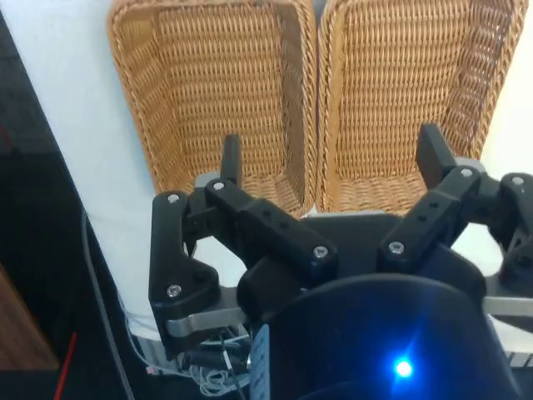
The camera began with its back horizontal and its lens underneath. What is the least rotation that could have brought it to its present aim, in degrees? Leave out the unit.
44
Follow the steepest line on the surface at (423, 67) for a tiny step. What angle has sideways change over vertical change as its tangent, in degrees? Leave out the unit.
86
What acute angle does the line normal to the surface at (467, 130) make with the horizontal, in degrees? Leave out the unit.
27
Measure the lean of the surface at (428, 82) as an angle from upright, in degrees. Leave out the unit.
90
